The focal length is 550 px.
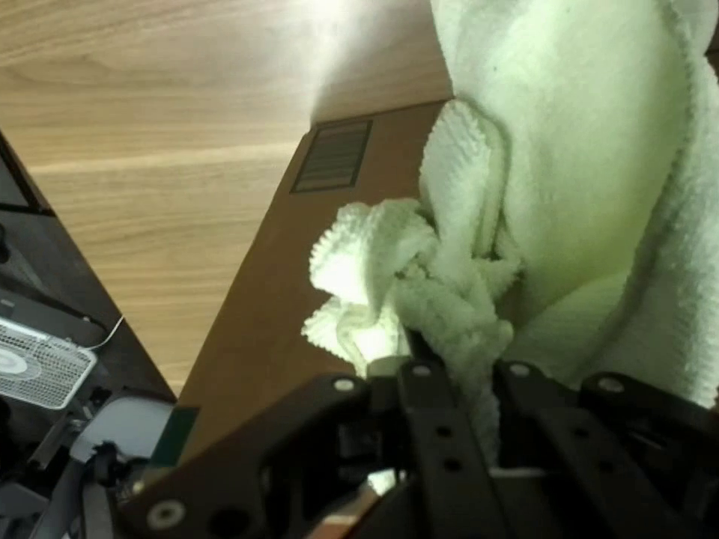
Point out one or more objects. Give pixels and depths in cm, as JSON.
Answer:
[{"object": "cloth", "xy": [577, 150], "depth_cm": 15.3}, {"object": "box wall", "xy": [261, 314], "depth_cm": 22.2}]

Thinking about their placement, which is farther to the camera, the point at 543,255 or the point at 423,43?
the point at 423,43

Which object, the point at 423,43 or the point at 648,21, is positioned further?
the point at 423,43

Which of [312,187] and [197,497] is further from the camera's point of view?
[312,187]

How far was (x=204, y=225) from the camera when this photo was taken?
0.45 meters

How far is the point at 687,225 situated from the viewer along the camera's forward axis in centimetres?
12.7

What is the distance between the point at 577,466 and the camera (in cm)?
8.9

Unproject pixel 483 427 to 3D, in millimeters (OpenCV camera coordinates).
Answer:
(30, 39, 135)

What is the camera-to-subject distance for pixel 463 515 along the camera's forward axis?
0.248 feet

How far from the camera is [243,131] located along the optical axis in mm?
387

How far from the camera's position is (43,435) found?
2420mm

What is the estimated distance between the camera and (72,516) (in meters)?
1.22

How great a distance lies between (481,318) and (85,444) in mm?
1294

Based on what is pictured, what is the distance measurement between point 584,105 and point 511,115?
0.73 inches

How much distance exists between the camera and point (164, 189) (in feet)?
1.42

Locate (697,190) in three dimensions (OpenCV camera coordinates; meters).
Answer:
(0.076, -0.018, 0.126)

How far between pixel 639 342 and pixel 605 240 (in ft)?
0.10

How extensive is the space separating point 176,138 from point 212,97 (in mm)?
49
